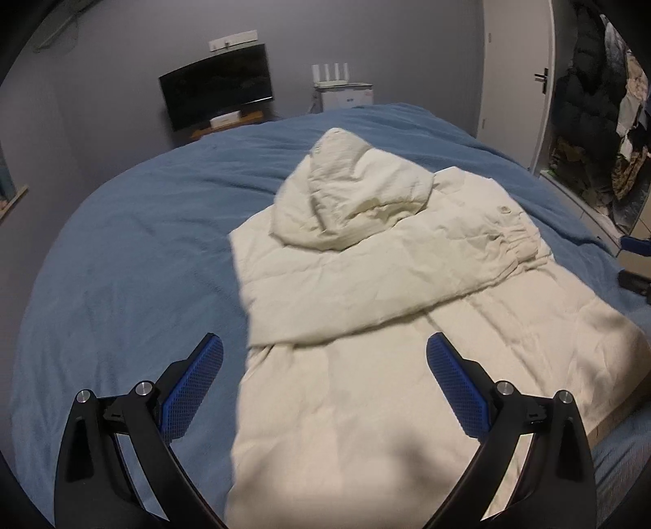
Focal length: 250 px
[request] Next: the surface at column 158, row 258 or the surface at column 481, row 136, which is closer to the camera?
[reply] surface at column 158, row 258
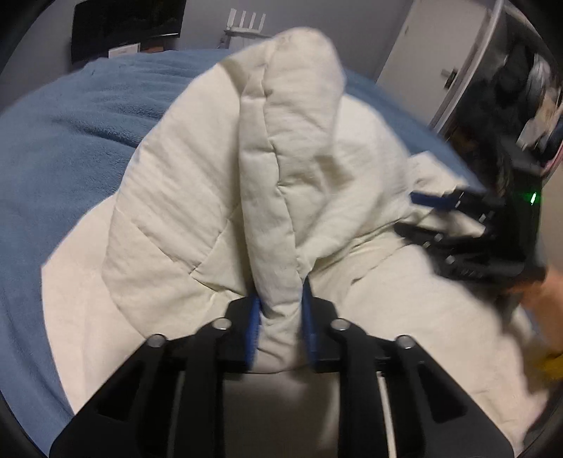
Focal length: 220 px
[request] Next: the surface at column 298, row 373 or the surface at column 432, row 122, which is closer to the camera?
[reply] surface at column 298, row 373
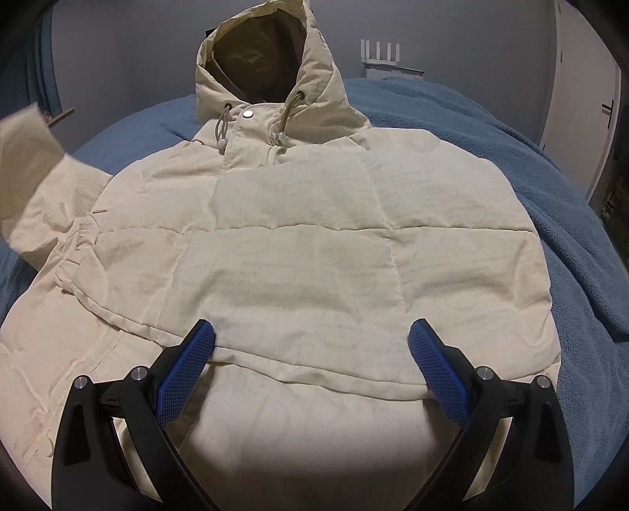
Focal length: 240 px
[request] Next: the surface at column 120, row 328 or the surface at column 199, row 409, which is closer to the camera?
[reply] surface at column 199, row 409
